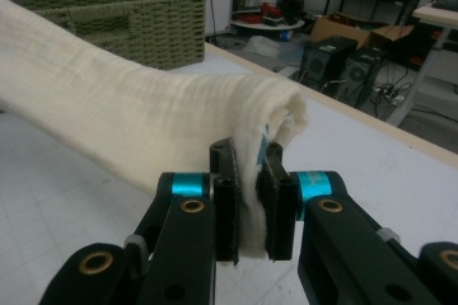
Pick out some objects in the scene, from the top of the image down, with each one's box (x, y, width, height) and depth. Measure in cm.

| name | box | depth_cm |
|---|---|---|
| green wicker basket | [13, 0, 192, 70] | 47.0 |
| cardboard box | [310, 13, 103, 35] | 212.2 |
| white desk | [232, 20, 72, 10] | 265.6 |
| black computer speaker | [302, 37, 55, 58] | 154.6 |
| black computer speaker | [338, 47, 47, 61] | 151.0 |

